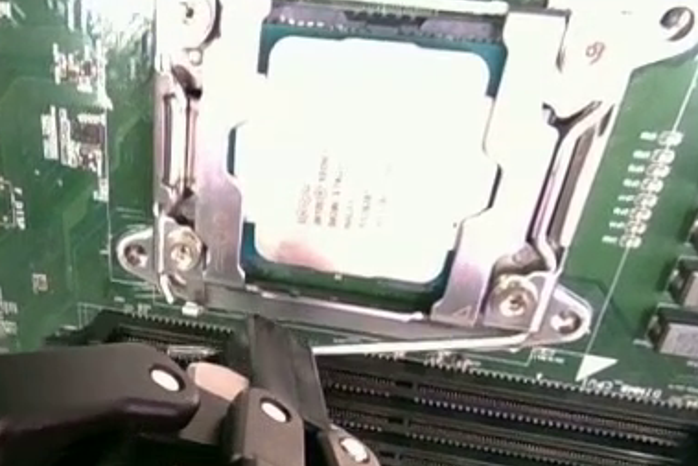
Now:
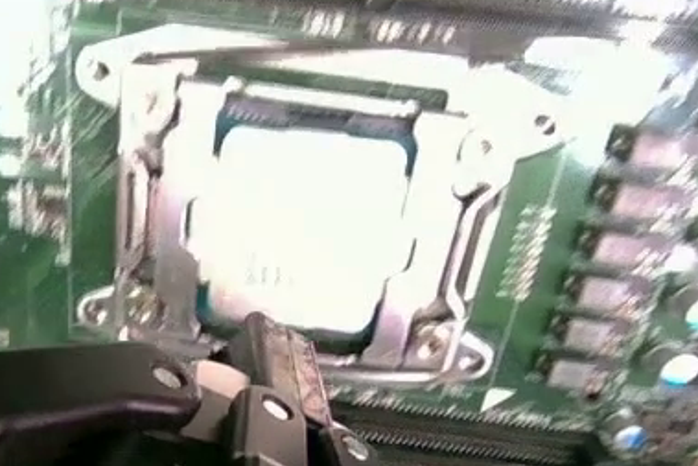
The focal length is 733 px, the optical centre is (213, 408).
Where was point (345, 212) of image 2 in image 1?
[414, 139]
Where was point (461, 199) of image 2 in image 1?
[560, 122]
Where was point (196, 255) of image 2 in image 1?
[240, 190]
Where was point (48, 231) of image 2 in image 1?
[85, 163]
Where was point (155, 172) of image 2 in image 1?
[194, 93]
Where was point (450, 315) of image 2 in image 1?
[541, 265]
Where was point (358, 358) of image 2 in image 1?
[426, 314]
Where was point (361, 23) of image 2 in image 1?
out of view
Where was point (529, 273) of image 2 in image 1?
[645, 214]
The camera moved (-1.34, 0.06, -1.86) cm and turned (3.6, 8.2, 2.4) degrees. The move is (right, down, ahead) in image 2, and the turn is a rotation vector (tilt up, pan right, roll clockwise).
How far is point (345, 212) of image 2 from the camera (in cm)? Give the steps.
Match in image 1: (414, 139)
Lens distortion: small
Corrected for the turn = (414, 139) rotated by (-3.6, -8.2, -2.4) degrees = (292, 191)
Shift in x = 292 − 345 = -53 px
Pixels from centre = 292 − 213 = 79 px
Depth = (focal length × move right − pixels from centre × move ahead) / shift = (733 × (-1.34) − 79 × (-1.86)) / (-53) = (-982.22 − (-146.94)) / (-53) = -835.28 / (-53) = 15.8 cm
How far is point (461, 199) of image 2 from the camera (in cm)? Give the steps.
Match in image 1: (560, 122)
Lens distortion: small
Corrected for the turn = (560, 122) rotated by (-3.6, -8.2, -2.4) degrees = (423, 176)
Shift in x = 423 − 461 = -38 px
Pixels from centre = 423 − 213 = 210 px
Depth = (focal length × move right − pixels from centre × move ahead) / shift = (733 × (-1.34) − 210 × (-1.86)) / (-38) = (-982.22 − (-390.6)) / (-38) = -591.62 / (-38) = 15.6 cm
